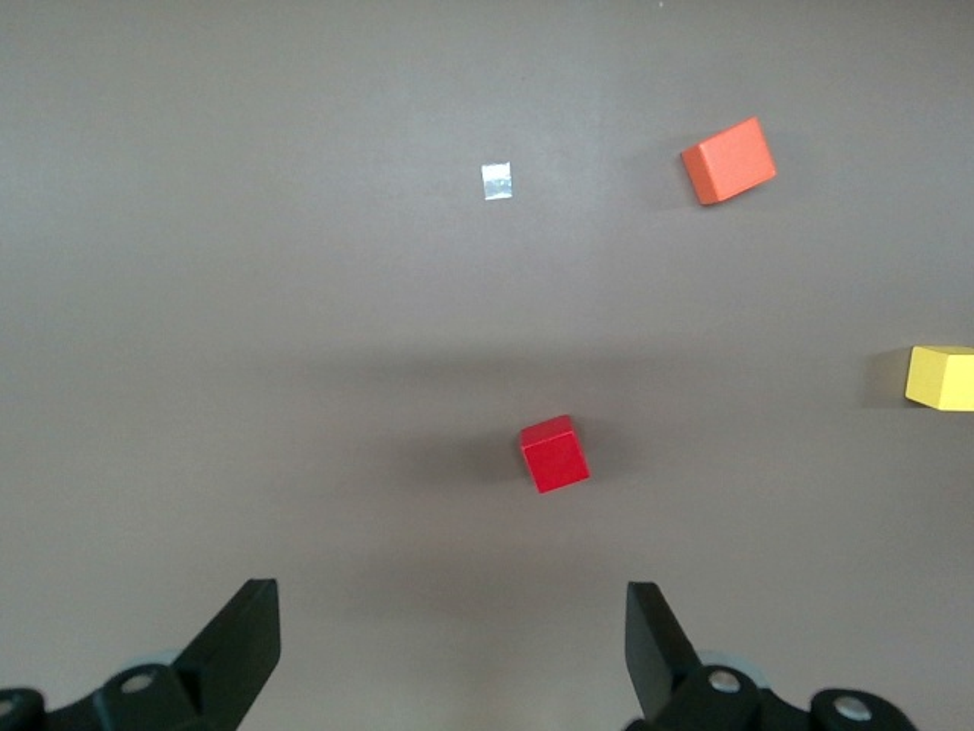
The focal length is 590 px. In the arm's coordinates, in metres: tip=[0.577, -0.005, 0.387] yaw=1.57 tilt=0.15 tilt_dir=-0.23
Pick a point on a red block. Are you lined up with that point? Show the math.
Red block: pixel (550, 442)
Where the gripper would land: (495, 339)
Gap right in the image ≈ 0.048 m
Gap up in the image ≈ -0.083 m
Image right, in the arm's axes = (cos(yaw), sin(yaw)) = (cos(1.57), sin(1.57)) = (0.001, 1.000)
Image up, in the arm's axes = (-sin(yaw), cos(yaw)) = (-1.000, 0.001)
Move = gap right × image right + gap up × image up = 0.048 × (0.001, 1.000) + (-0.083) × (-1.000, 0.001) = (0.083, 0.048) m
Goal = tip + move = (0.577, -0.005) + (0.083, 0.048) = (0.660, 0.043) m
Length of the move = √(0.083² + 0.048²) = 0.096 m
Lined up (within 0.02 m)? 0.096 ≥ 0.02, so no
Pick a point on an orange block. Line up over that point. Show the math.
Orange block: pixel (732, 160)
Where the gripper would land: (495, 339)
Gap right in the image ≈ 0.191 m
Gap up in the image ≈ 0.150 m
Image right, in the arm's axes = (cos(yaw), sin(yaw)) = (cos(1.57), sin(1.57)) = (0.001, 1.000)
Image up, in the arm's axes = (-sin(yaw), cos(yaw)) = (-1.000, 0.001)
Move = gap right × image right + gap up × image up = 0.191 × (0.001, 1.000) + 0.150 × (-1.000, 0.001) = (-0.150, 0.191) m
Goal = tip + move = (0.577, -0.005) + (-0.150, 0.191) = (0.427, 0.186) m
Length of the move = √((-0.150)² + 0.191²) = 0.243 m
Lined up already (within 0.02 m)? 0.243 ≥ 0.02, so no
